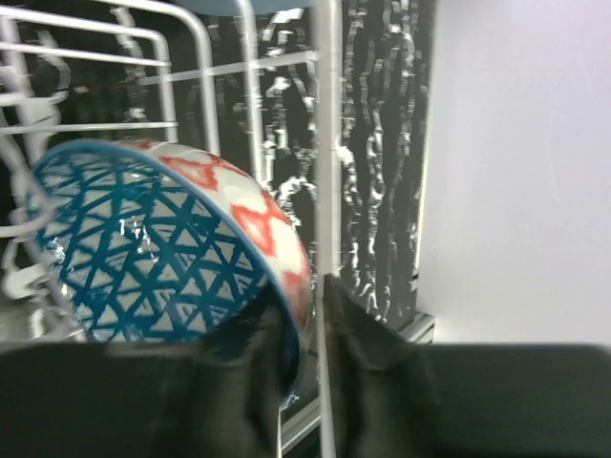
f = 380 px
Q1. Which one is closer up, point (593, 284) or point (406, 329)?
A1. point (593, 284)

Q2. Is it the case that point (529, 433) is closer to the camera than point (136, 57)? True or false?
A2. true

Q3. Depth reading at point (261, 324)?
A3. 0.09 meters

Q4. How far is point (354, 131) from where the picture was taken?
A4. 0.36 meters

